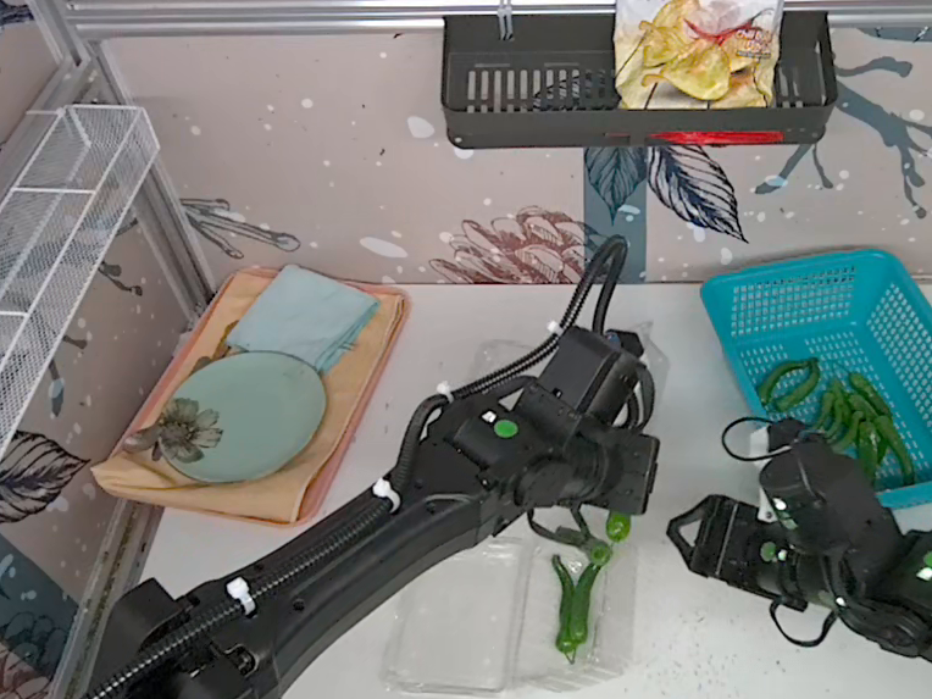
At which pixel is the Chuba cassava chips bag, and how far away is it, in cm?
(700, 20), 87.3 cm
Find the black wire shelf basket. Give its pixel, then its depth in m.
(505, 88), 0.949 m
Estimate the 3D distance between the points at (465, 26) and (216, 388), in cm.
54.0
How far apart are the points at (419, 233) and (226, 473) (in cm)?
40.2
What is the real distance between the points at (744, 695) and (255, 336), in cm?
74.5
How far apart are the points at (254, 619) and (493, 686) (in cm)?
47.1
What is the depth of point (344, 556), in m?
0.486
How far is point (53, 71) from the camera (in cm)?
94.7
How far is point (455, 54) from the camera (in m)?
0.946
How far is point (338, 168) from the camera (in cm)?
112.3
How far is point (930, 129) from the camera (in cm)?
109.3
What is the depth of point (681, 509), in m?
0.770
